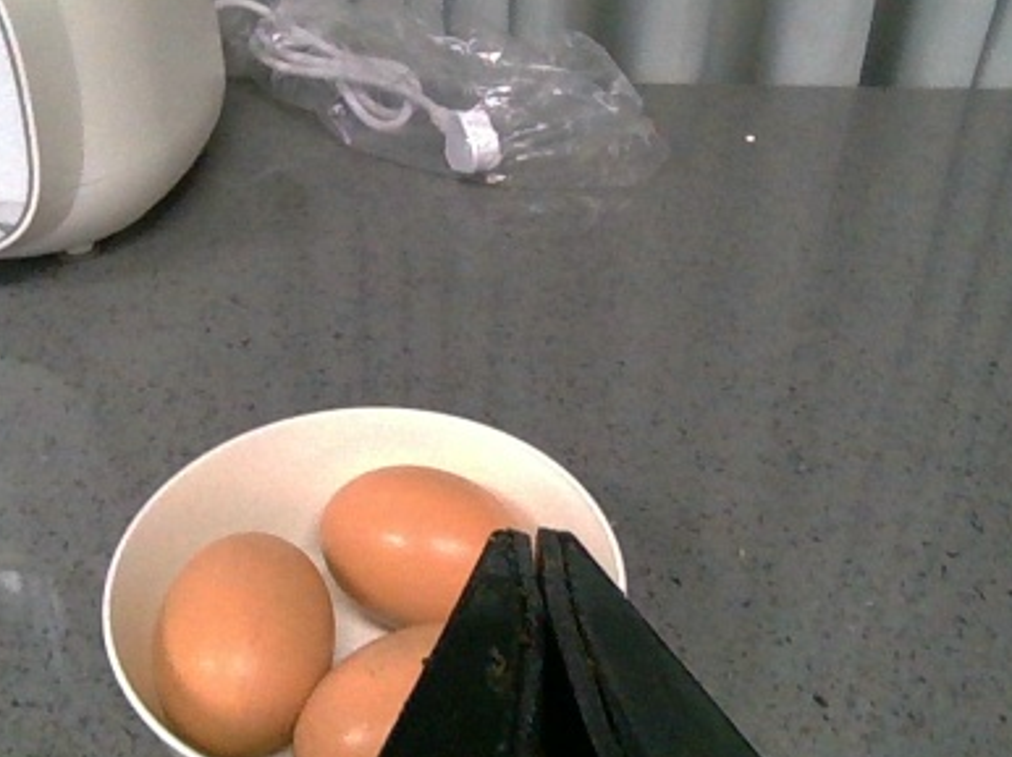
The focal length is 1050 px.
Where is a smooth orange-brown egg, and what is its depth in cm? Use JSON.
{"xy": [405, 530], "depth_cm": 26.0}
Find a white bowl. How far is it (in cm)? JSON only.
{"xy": [266, 483], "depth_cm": 27.8}
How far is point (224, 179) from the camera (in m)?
0.542
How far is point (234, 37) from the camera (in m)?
0.638
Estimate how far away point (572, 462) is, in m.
0.344
